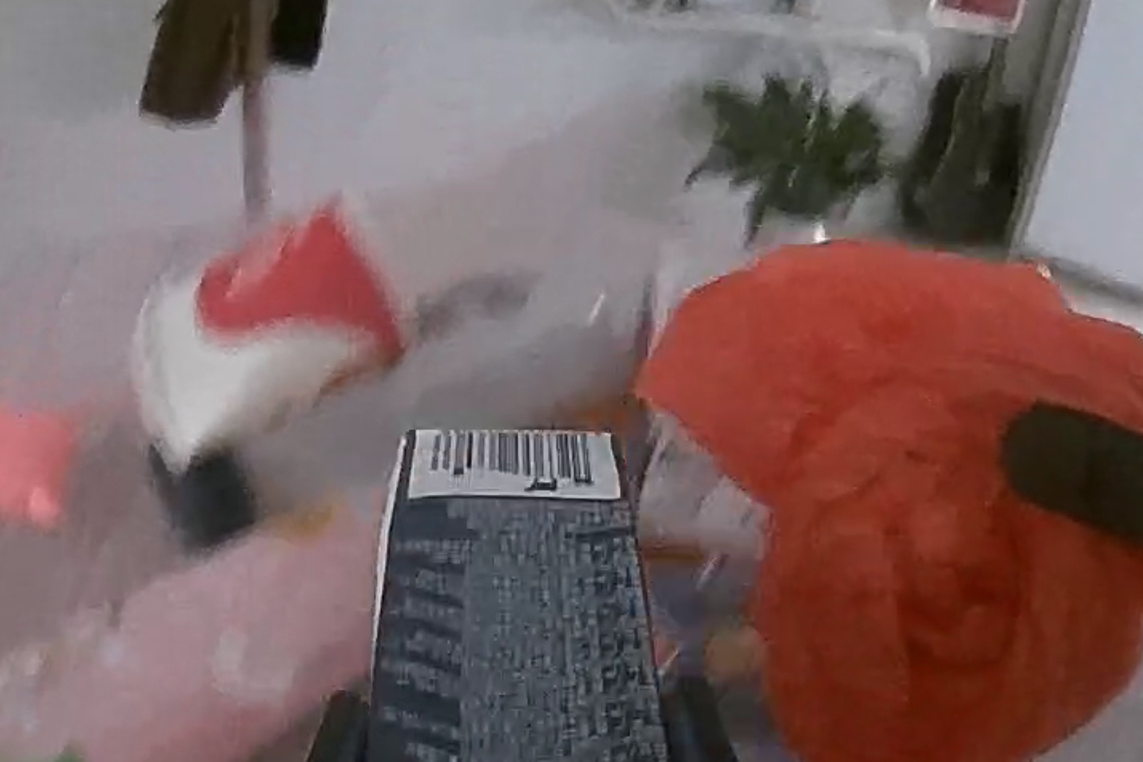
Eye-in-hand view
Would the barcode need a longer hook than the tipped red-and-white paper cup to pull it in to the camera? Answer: No.
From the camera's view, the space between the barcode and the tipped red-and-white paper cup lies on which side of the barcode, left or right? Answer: Left.
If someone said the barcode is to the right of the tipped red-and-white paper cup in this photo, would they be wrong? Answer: No.
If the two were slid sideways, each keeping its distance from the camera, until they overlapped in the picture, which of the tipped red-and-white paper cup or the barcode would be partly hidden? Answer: The tipped red-and-white paper cup.
